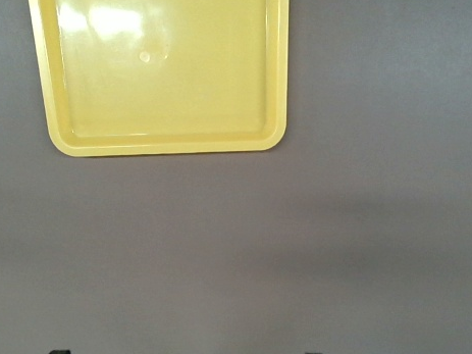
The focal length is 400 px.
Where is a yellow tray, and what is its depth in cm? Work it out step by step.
Position in the image: (165, 62)
Edges: (39, 63), (287, 63)
Size in pixels = 287 − 39 = 248 px
Actual size ≈ 33.4 cm
Depth = focal length × actual size ÷ size in pixels = 400 × 33.4 ÷ 248 = 53.9 cm
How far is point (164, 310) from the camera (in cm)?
67.0
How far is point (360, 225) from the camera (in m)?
0.630
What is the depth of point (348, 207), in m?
0.620
